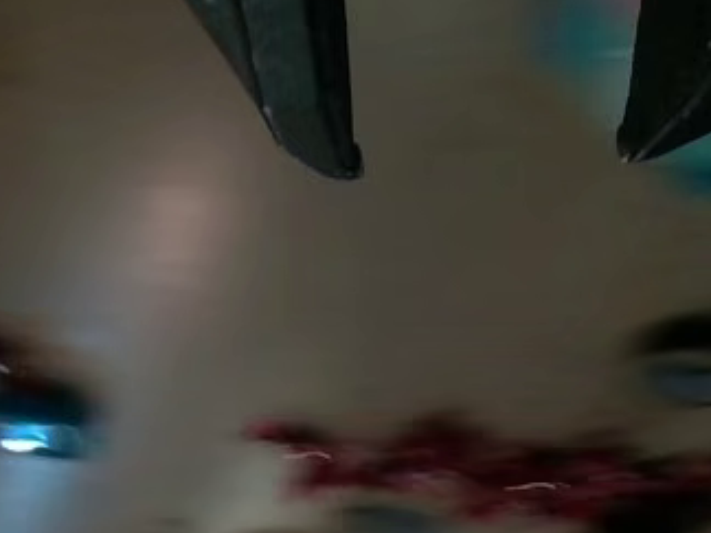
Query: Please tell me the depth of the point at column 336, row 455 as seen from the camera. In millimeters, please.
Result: Estimated at 490 millimeters.
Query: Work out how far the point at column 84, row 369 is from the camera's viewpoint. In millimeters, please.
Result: Roughly 450 millimeters.
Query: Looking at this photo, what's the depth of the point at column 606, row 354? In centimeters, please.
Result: Maybe 34.6 centimeters.
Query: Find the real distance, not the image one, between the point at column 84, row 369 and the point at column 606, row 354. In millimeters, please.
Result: Around 255 millimeters, point to point.
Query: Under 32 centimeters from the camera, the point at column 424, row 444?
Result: no
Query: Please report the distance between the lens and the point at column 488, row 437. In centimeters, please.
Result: The depth is 43.6 centimeters.
